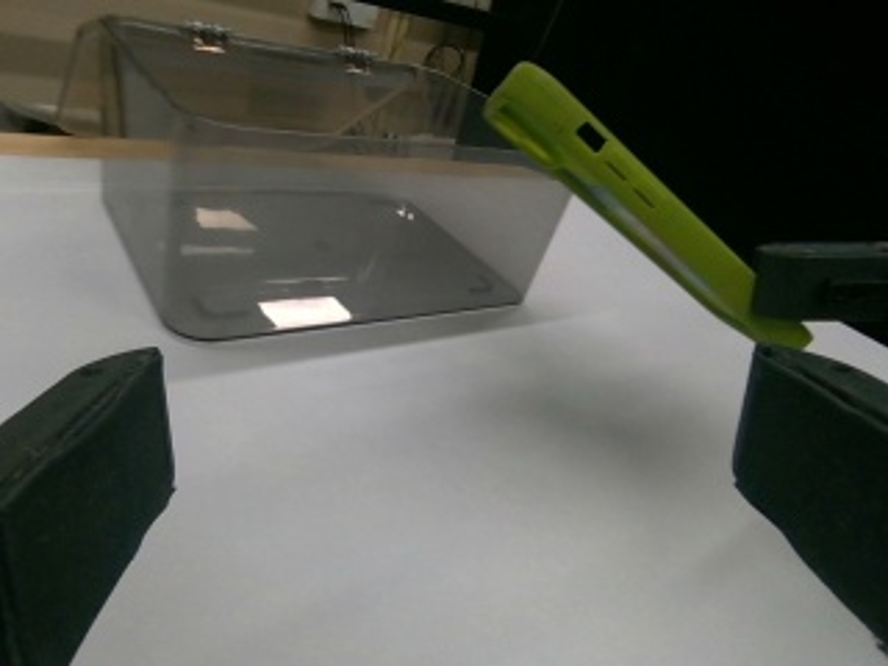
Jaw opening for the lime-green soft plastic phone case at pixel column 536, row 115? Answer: 0.8 in
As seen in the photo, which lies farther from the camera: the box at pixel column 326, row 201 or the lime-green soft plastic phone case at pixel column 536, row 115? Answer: the box
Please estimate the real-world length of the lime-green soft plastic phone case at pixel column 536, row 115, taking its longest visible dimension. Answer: 5.7 in
